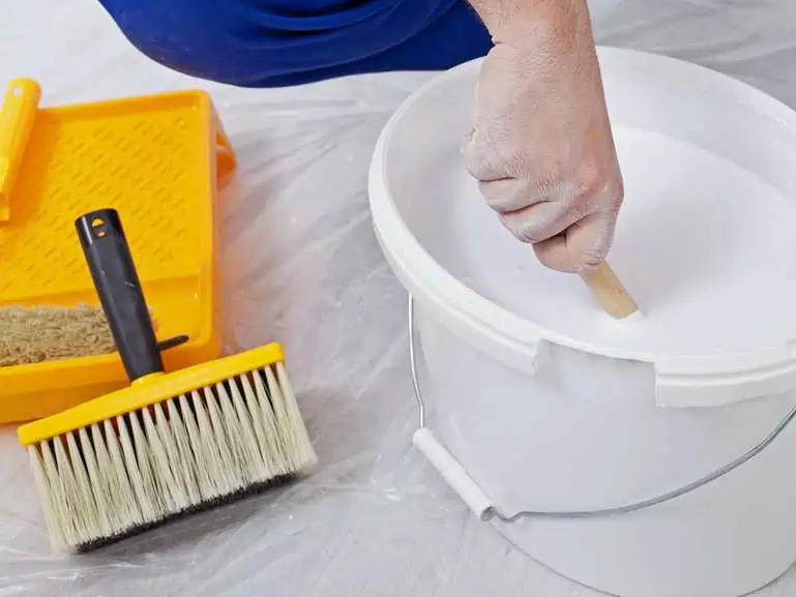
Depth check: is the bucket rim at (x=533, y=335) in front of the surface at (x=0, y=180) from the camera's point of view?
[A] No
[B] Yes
B

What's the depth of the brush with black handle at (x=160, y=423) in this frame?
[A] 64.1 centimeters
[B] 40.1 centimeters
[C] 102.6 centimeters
C

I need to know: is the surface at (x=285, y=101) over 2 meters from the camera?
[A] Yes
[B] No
B

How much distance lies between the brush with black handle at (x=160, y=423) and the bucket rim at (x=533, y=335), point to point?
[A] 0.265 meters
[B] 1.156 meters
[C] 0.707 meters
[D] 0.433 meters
A

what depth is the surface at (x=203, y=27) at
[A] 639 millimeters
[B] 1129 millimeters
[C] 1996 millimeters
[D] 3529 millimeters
B

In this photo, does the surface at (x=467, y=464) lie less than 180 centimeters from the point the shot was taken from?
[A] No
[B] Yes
B

